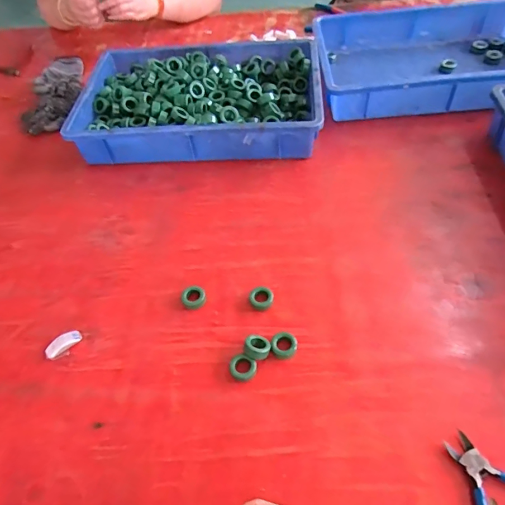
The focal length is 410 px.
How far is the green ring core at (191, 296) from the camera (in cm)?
55.1
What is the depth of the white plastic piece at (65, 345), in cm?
52.6
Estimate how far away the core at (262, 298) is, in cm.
54.0
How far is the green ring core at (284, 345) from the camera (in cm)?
49.5
